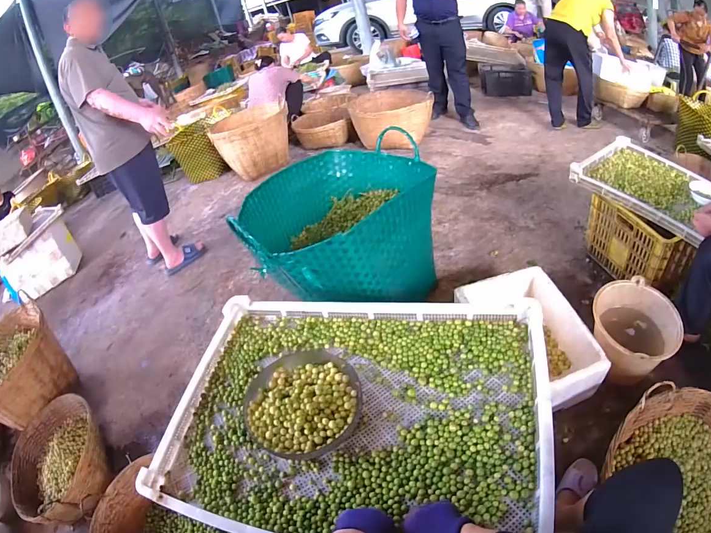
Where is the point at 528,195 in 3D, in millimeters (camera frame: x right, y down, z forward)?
(911, -389, 1816)

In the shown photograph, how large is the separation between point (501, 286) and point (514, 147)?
5.262 ft

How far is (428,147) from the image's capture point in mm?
2450

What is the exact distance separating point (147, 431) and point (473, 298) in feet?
4.045

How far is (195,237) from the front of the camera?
2.076 m

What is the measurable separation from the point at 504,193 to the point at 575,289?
30.38 inches

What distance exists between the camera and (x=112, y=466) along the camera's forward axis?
0.990m

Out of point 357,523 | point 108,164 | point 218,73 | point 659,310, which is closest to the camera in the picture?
point 357,523

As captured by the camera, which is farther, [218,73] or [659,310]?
[218,73]

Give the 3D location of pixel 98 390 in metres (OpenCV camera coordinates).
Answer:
(-1.161, 0.532, 1.330)

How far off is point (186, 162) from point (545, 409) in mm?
3094

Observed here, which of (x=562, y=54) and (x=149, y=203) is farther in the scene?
(x=562, y=54)

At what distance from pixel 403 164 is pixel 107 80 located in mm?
1376

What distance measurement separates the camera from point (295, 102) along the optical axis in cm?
302.6

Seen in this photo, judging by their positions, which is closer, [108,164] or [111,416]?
[111,416]

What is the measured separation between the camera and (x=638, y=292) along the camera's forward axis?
956 mm

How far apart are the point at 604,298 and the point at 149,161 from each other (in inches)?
76.53

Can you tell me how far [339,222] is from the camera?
1.491 metres

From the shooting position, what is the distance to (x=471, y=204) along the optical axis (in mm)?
1813

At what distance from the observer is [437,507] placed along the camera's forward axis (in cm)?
47.0

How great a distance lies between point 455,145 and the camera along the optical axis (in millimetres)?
2378

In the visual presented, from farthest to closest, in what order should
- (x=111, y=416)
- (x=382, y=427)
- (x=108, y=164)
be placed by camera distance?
(x=108, y=164), (x=111, y=416), (x=382, y=427)

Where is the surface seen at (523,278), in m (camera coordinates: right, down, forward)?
(0.565, 0.033, 1.176)
